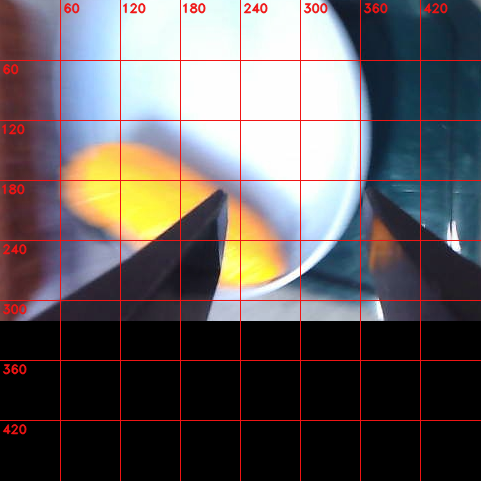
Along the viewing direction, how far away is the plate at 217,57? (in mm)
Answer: approx. 277 mm
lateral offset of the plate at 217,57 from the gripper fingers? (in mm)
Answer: left: 48 mm
